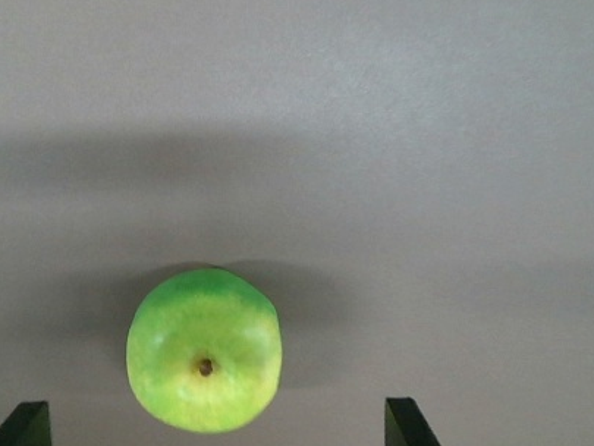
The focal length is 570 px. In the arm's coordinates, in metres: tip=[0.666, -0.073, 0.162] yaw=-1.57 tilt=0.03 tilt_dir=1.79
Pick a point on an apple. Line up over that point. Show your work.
Apple: at (204, 339)
Going straight down, the gripper lands at: (238, 297)
Gap right in the image ≈ -0.015 m
Gap up in the image ≈ -0.016 m
Image right, in the arm's axes = (cos(yaw), sin(yaw)) = (cos(-1.57), sin(-1.57)) = (0.001, -1.000)
Image up, in the arm's axes = (-sin(yaw), cos(yaw)) = (1.000, 0.001)
Move = gap right * image right + gap up * image up = -0.015 * (0.001, -1.000) + (-0.016) * (1.000, 0.001) = (-0.016, 0.015) m
New position = tip + move = (0.666, -0.073) + (-0.016, 0.015) = (0.650, -0.058) m
Length of the move = sqrt((-0.016)^2 + 0.015^2) = 0.022 m
Lined up to begin with (within 0.02 m)? 0.022 >= 0.02, so no
